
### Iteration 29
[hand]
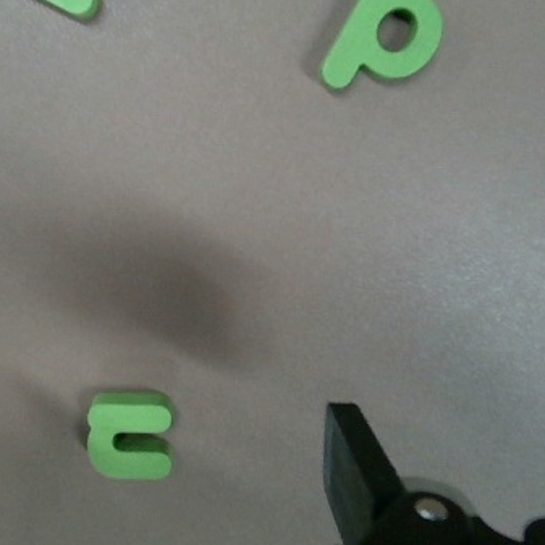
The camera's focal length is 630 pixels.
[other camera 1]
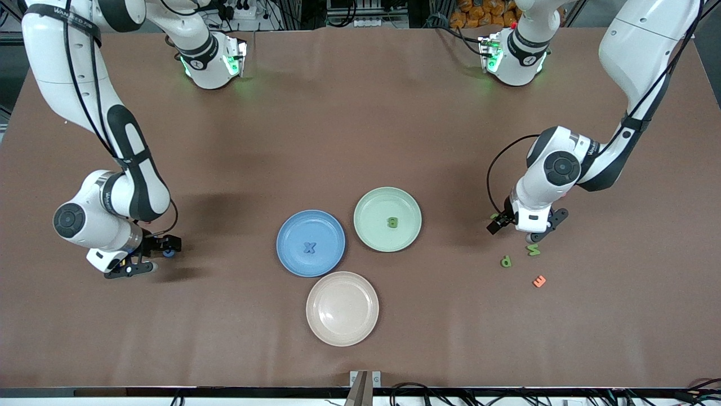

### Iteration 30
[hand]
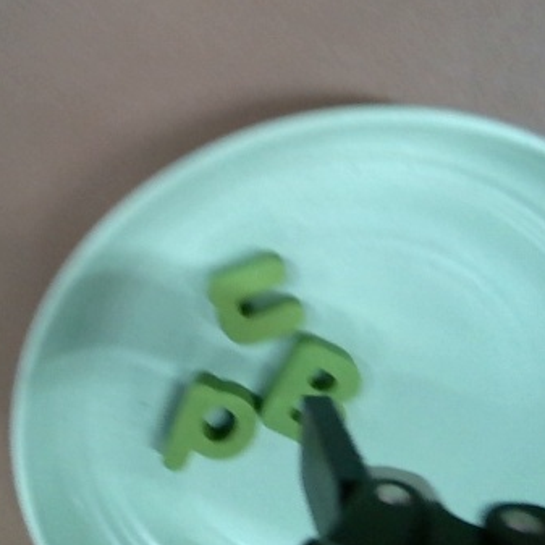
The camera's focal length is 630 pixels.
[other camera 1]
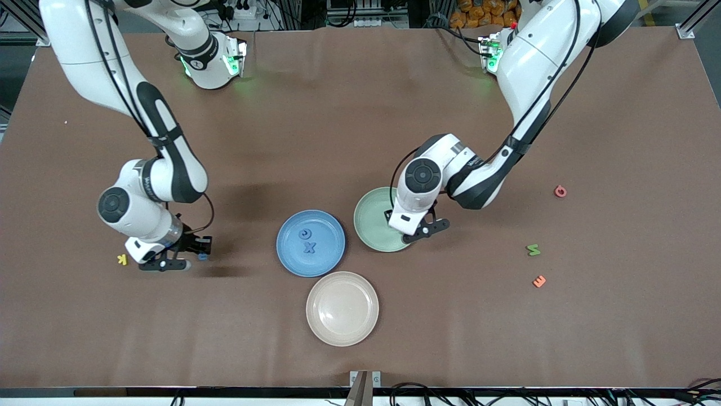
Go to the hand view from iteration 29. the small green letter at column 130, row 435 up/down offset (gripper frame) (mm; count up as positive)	-14
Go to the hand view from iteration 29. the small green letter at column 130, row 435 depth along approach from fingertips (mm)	26
